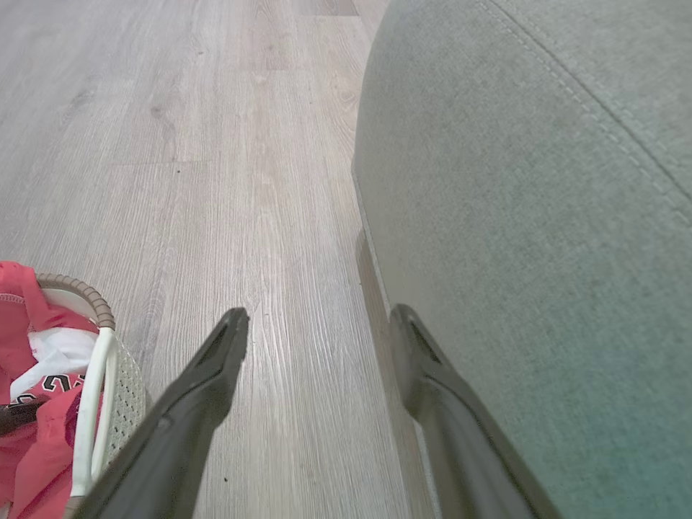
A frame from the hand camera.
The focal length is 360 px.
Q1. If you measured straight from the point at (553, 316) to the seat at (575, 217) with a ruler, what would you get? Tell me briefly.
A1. That's roughly 4.3 centimeters.

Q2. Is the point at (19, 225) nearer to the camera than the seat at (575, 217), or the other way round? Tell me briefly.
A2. The seat at (575, 217).

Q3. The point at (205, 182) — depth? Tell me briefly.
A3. 58.8 centimeters, roughly.

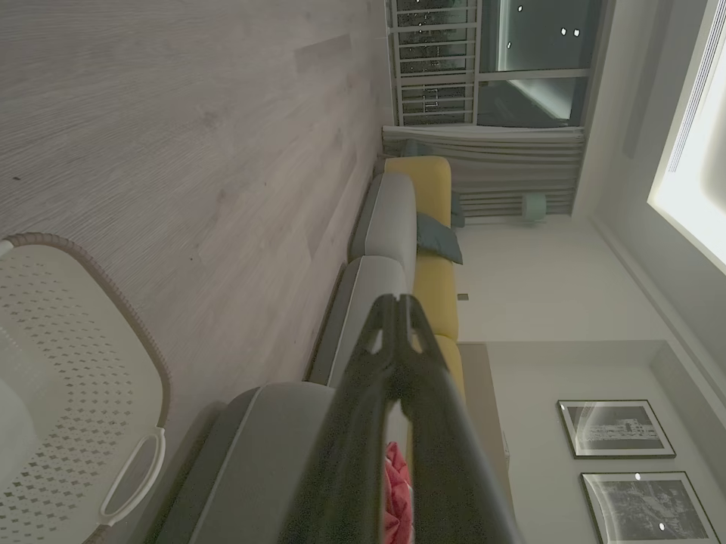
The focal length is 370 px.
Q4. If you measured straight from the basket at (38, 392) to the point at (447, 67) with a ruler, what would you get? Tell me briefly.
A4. That's roughly 437.4 centimeters.

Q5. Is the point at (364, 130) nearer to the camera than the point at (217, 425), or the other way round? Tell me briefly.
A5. The point at (217, 425).

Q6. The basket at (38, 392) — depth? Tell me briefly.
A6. 49.4 centimeters, roughly.

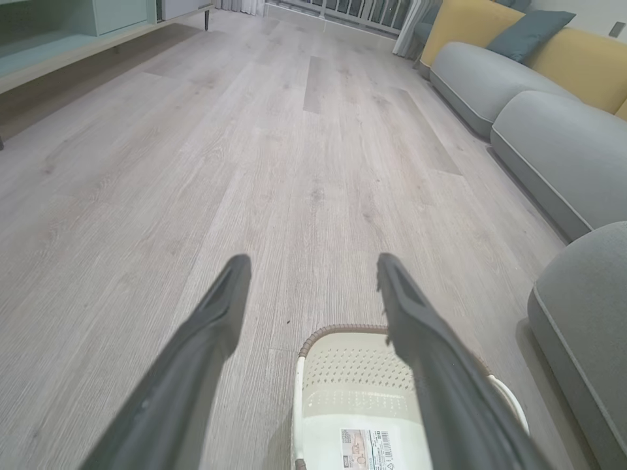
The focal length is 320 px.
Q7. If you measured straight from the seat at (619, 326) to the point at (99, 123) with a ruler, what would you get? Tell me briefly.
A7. That's roughly 143.1 centimeters.

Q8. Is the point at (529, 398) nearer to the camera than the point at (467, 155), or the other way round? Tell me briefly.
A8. The point at (529, 398).

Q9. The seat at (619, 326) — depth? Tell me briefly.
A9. 51.3 centimeters, roughly.

